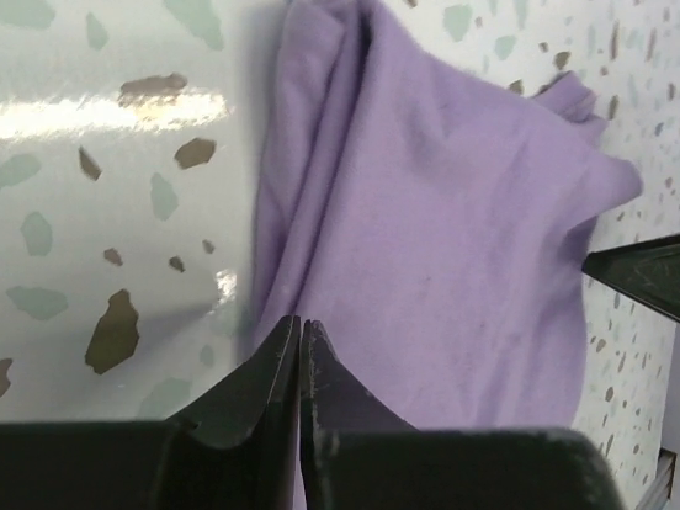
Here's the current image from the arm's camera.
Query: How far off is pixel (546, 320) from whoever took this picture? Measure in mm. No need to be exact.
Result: 301 mm
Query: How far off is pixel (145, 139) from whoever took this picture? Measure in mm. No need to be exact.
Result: 136 mm
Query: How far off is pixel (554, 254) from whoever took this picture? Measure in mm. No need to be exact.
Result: 286 mm
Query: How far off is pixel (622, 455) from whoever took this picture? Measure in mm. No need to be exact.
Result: 530 mm
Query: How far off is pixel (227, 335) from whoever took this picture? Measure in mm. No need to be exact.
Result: 167 mm
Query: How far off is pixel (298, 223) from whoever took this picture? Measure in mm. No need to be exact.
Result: 163 mm
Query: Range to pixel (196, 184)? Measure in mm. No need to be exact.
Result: 149 mm
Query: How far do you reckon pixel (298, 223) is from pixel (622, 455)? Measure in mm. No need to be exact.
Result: 540 mm
